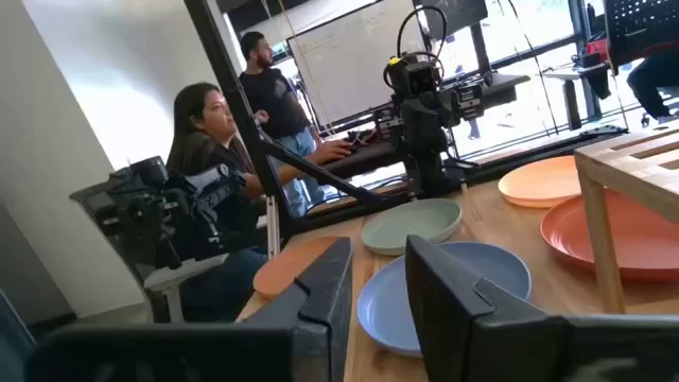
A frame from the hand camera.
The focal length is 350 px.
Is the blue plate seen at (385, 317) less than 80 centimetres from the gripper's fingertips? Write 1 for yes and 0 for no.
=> 1
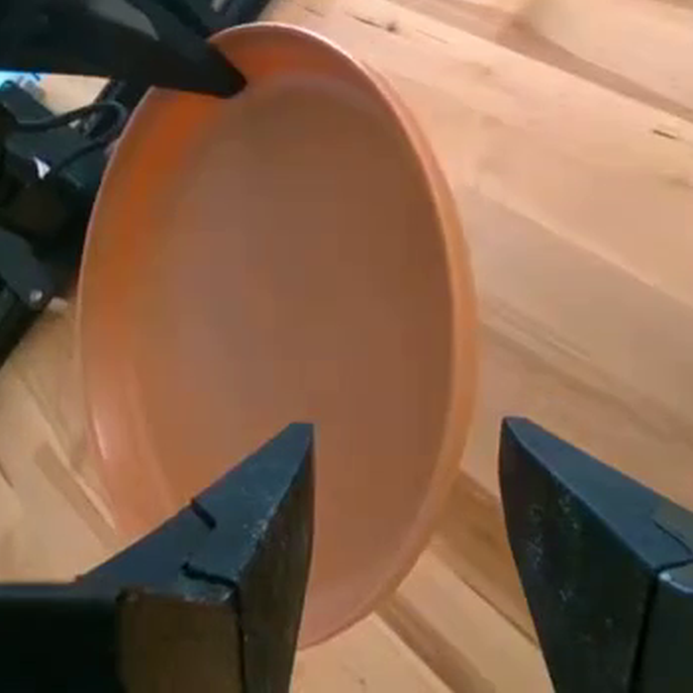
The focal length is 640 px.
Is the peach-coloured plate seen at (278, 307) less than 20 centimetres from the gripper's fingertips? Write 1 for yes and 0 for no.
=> 1
